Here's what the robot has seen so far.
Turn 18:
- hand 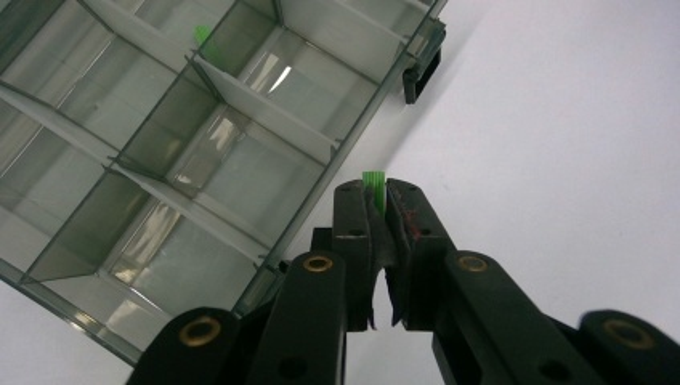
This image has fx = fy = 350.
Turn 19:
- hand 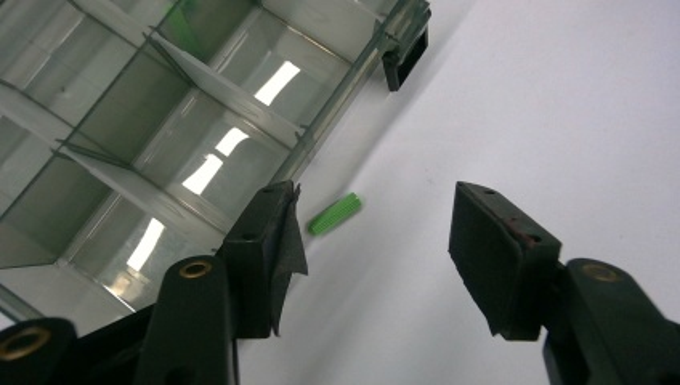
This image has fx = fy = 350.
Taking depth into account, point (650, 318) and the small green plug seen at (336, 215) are 10.8 cm apart.
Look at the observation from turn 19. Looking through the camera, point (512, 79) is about 16.3 cm away.
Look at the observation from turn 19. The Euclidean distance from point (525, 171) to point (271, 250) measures 13.0 cm.
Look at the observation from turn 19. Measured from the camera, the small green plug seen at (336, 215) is 14.9 cm away.
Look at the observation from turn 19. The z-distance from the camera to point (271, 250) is 7.8 cm.
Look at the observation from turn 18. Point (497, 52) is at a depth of 17.9 cm.
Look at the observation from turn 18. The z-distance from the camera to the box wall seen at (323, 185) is 12.8 cm.
